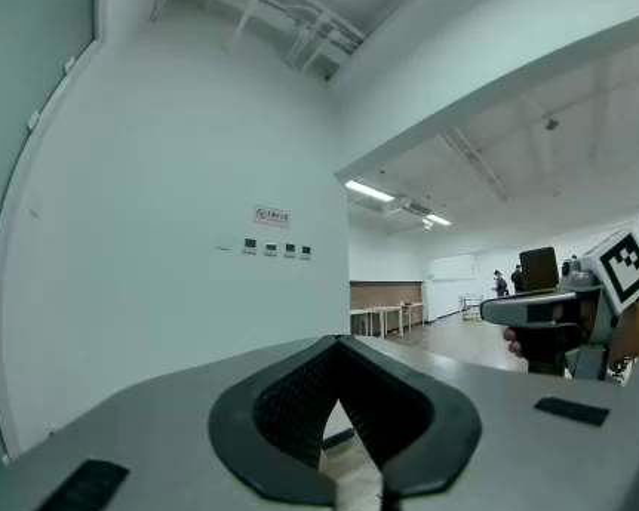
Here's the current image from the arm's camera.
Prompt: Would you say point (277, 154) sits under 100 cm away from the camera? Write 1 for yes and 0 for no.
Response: 0

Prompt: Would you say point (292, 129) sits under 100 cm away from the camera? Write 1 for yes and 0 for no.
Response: 0

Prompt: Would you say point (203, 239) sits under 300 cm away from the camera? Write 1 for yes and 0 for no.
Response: 1

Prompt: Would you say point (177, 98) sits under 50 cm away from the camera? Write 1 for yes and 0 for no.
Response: 0

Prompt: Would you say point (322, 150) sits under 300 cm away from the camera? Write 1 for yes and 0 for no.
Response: 1

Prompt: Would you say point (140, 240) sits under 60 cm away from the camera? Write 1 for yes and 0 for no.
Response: 0

